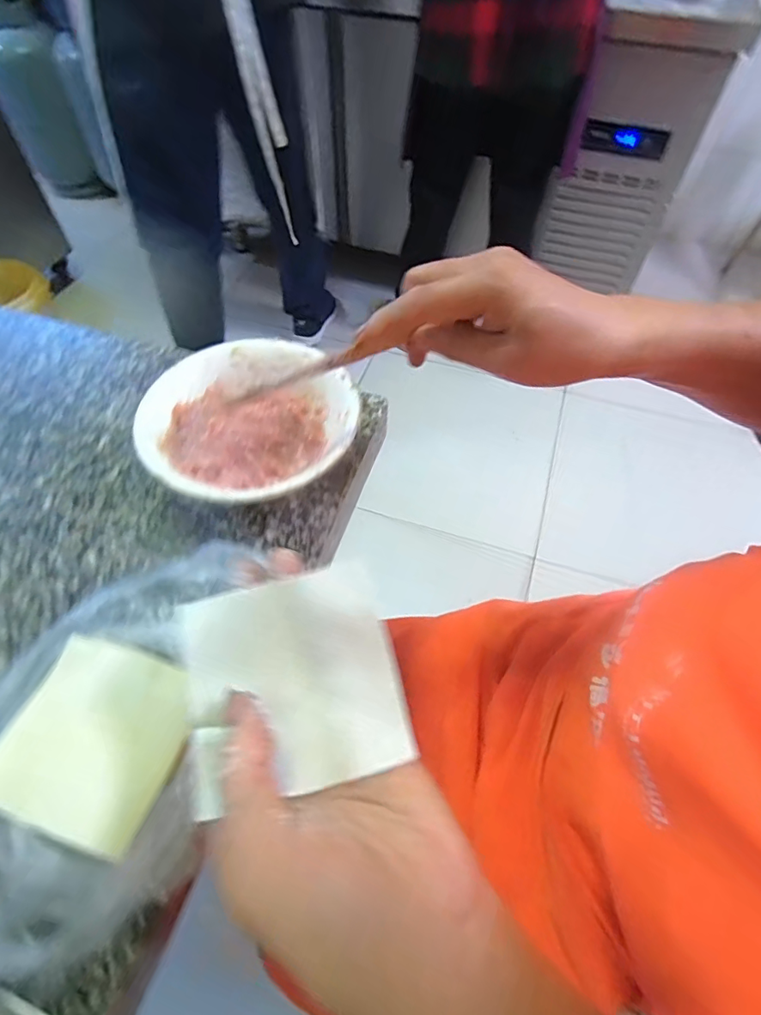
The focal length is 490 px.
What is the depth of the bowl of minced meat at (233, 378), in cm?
34.9
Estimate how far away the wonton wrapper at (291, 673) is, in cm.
19.2
